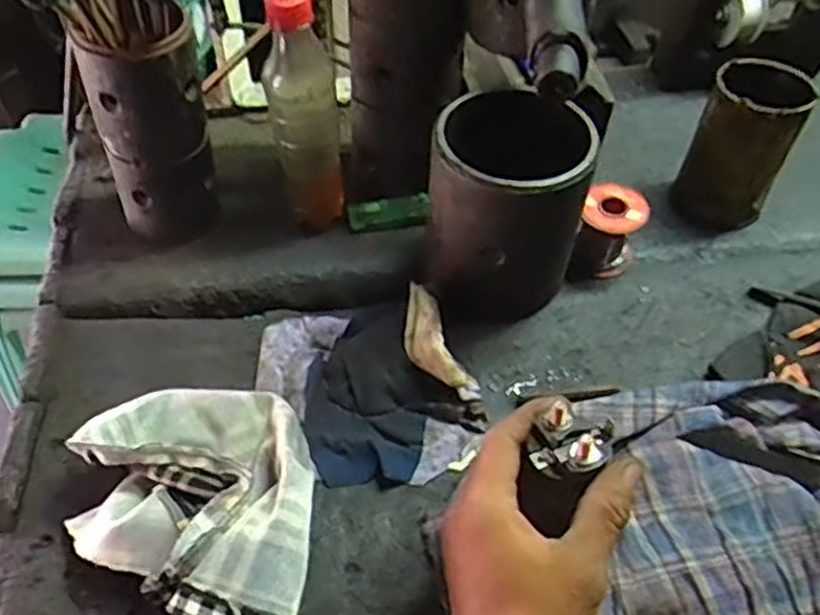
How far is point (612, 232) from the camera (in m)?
0.543
